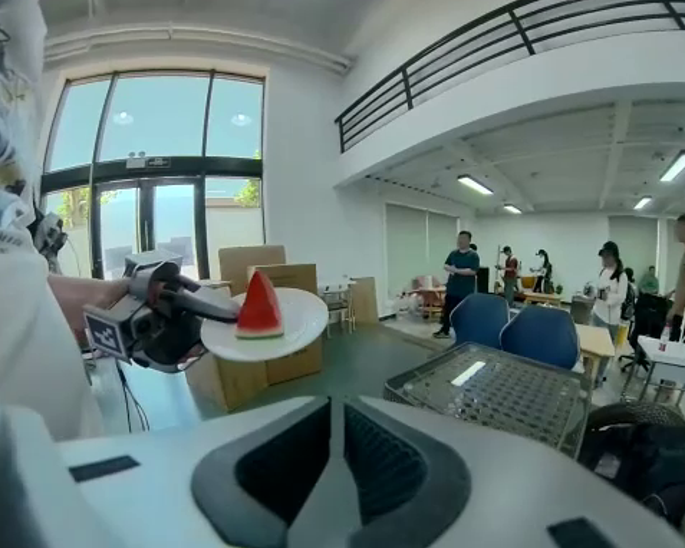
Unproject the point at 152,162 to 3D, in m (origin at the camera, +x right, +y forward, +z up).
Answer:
(-2.788, 2.426, 1.724)

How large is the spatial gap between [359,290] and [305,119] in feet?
10.869

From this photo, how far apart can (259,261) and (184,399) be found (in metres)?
1.588

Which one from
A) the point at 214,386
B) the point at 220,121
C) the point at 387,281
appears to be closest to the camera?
the point at 214,386

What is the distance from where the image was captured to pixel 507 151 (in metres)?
2.533

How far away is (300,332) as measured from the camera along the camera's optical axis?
222mm

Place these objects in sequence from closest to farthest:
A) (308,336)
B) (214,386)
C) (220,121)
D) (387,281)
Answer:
(308,336) < (214,386) < (220,121) < (387,281)

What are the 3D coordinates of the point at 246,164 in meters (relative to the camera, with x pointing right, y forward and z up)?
(-1.559, 3.214, 1.827)

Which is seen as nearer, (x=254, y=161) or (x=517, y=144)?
(x=517, y=144)

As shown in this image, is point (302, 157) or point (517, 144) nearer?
point (517, 144)

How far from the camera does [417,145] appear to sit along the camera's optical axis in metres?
2.283

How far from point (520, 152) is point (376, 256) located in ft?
10.148

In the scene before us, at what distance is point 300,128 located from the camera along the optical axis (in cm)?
344.5

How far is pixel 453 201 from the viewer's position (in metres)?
5.797

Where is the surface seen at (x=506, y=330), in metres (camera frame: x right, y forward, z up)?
(0.959, 1.068, -0.314)

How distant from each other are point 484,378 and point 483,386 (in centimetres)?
6.4

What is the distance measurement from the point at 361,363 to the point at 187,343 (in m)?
2.292

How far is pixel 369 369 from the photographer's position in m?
2.142

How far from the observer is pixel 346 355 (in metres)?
2.503

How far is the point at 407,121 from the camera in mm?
2268

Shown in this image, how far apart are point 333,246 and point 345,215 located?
628 millimetres

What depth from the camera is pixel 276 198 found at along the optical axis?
3.354 metres
